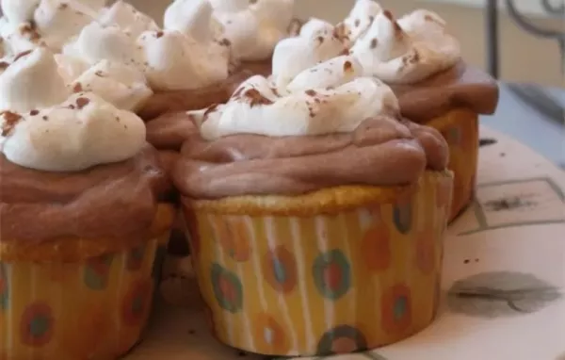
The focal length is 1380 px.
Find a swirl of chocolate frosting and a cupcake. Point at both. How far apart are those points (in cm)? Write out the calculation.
Swirl of chocolate frosting: at (308, 158), depth ≈ 34.2 cm
Cupcake: at (314, 208), depth ≈ 34.1 cm
Offset across the image ≈ 1.2 cm
Depth offset = 34.2 − 34.1 = 0.1 cm
Total distance = √(offset across the image² + depth offset²) = √(1.2² + 0.1²) = 1.2 cm
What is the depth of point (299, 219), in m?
0.34
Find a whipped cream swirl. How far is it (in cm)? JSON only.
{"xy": [301, 103], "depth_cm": 35.0}
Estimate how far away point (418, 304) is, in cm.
36.2
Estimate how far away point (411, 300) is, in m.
0.36
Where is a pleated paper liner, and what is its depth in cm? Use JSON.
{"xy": [460, 154], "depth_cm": 43.3}
